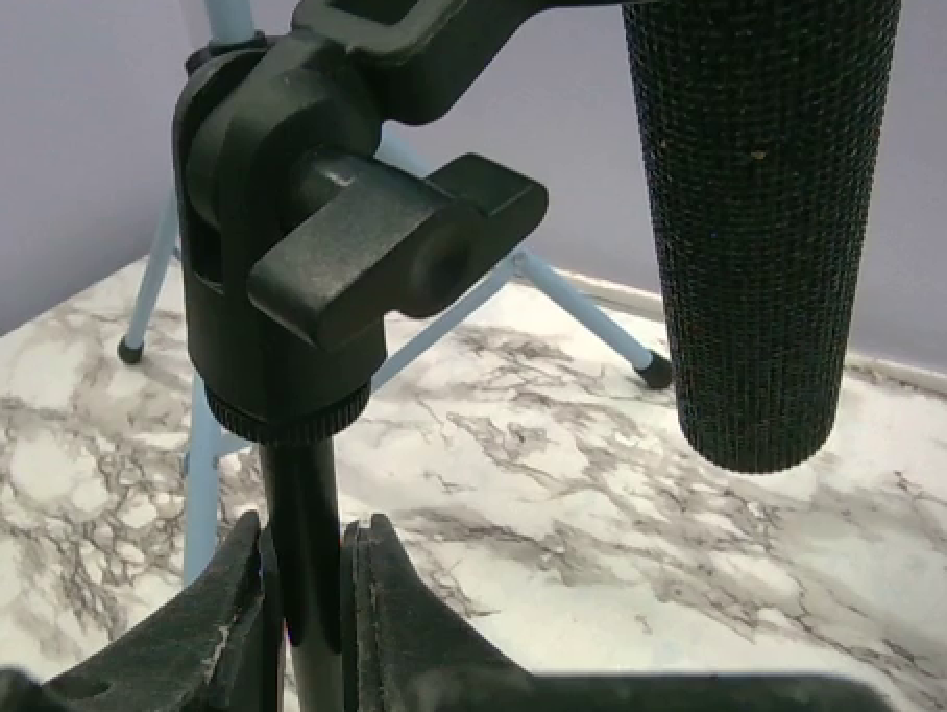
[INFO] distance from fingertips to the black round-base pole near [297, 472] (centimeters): 4.8
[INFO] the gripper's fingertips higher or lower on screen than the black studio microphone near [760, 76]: lower
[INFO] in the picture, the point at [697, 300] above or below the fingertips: above
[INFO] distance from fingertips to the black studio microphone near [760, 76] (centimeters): 10.0
